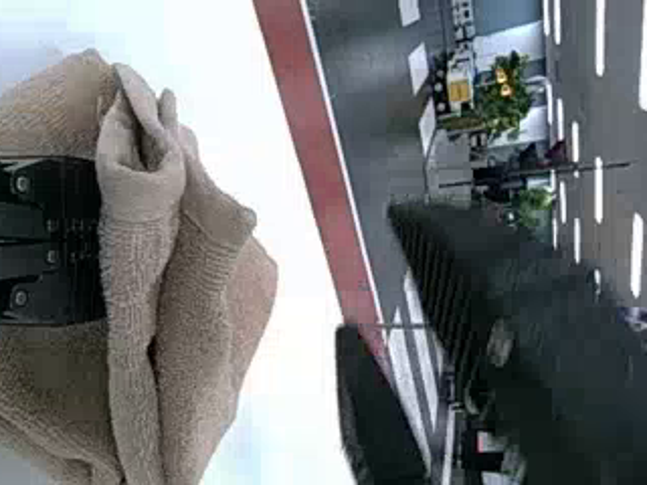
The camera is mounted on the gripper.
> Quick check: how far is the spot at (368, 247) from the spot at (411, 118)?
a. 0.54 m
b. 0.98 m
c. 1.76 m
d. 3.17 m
d. 3.17 m
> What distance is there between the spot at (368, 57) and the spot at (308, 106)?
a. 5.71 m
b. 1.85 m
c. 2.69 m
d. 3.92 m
b. 1.85 m
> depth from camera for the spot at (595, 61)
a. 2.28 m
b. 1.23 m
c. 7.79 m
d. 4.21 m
c. 7.79 m
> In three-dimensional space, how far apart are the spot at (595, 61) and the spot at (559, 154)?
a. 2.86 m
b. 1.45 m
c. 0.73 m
a. 2.86 m
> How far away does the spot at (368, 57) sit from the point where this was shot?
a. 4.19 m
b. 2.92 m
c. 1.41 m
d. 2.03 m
a. 4.19 m
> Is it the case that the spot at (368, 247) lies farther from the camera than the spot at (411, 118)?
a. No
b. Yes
a. No
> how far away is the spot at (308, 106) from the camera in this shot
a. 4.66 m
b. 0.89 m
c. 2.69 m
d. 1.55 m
c. 2.69 m
